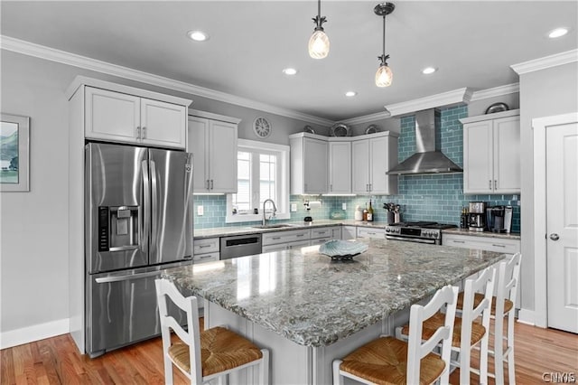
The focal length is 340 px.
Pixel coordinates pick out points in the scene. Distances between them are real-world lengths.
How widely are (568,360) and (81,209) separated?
4.14 meters

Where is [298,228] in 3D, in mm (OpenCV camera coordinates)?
(130, 489, 4691)

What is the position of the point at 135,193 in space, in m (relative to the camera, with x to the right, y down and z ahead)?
(-1.34, 0.01, 2.99)

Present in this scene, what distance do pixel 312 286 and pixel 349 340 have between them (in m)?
0.29

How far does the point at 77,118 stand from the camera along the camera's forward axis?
9.75 feet

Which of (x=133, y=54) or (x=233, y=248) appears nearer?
(x=133, y=54)

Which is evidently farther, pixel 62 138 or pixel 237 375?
pixel 62 138

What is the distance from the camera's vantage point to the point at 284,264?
7.20ft

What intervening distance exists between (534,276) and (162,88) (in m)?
4.46

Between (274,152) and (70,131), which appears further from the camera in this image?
(274,152)

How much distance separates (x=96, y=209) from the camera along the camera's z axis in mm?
2805

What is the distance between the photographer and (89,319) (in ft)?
9.22

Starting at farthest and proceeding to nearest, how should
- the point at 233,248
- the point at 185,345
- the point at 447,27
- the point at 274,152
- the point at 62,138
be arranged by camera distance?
the point at 274,152
the point at 233,248
the point at 62,138
the point at 447,27
the point at 185,345

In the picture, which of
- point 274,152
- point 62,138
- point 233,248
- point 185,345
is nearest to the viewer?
point 185,345

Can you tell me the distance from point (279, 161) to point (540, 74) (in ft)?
11.1

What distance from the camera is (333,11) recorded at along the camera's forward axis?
252 cm

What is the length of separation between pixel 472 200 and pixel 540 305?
1541 millimetres

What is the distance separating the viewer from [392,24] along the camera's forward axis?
2711mm

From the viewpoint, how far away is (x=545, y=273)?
339cm

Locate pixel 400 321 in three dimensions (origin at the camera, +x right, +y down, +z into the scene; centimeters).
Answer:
(64, 74, 197)

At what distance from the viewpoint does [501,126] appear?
157 inches

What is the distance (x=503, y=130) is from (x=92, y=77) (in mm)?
4500

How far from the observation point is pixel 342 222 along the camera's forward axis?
17.6 feet
